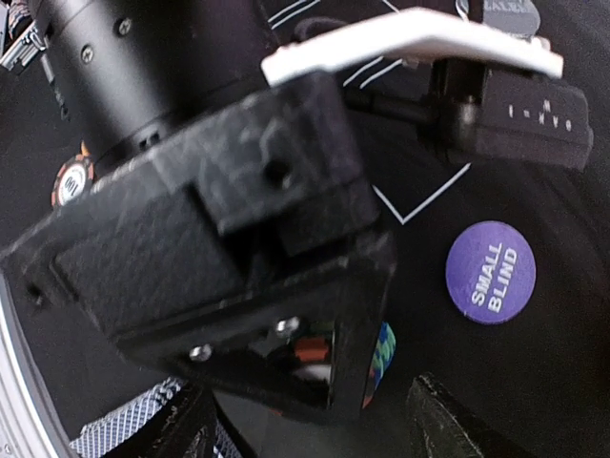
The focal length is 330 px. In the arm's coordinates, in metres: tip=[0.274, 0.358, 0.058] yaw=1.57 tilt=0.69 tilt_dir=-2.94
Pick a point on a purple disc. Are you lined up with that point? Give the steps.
Purple disc: pixel (490, 276)
Going straight down, the gripper lands at: (311, 393)
Error right in the image ≈ 0.077 m
Error up in the image ≈ 0.036 m
Image right, in the arm's axes = (cos(yaw), sin(yaw)) = (cos(1.57), sin(1.57)) = (0.001, 1.000)
Image up, in the arm's axes = (-sin(yaw), cos(yaw)) = (-1.000, 0.001)
Move = error right · image right + error up · image up = 0.077 · (0.001, 1.000) + 0.036 · (-1.000, 0.001) = (-0.036, 0.077) m
Goal = tip + move = (0.274, 0.358) + (-0.036, 0.077) = (0.238, 0.435) m
Length of the move = √((-0.036)² + 0.077²) = 0.085 m
Lined up (within 0.02 m)? 0.085 ≥ 0.02, so no
